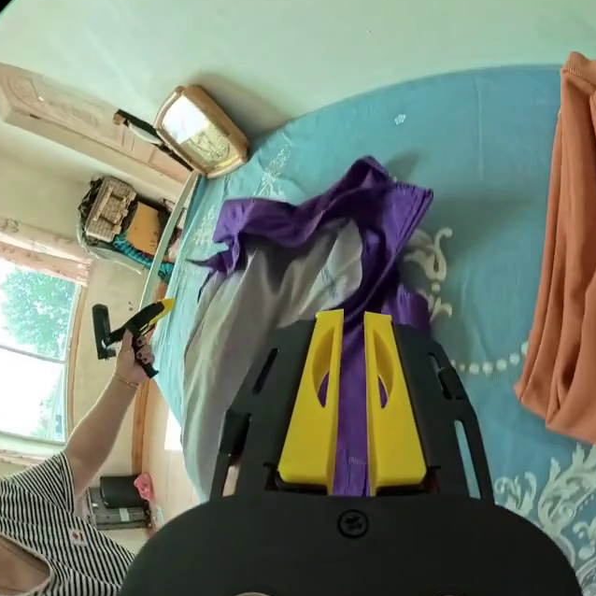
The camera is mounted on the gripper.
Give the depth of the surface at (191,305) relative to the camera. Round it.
0.91m
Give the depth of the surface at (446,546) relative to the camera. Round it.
0.03m
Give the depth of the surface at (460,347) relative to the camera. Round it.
0.27m
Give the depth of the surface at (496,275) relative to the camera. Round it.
0.26m
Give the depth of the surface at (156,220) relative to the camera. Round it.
2.36m
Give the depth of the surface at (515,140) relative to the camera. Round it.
0.27m
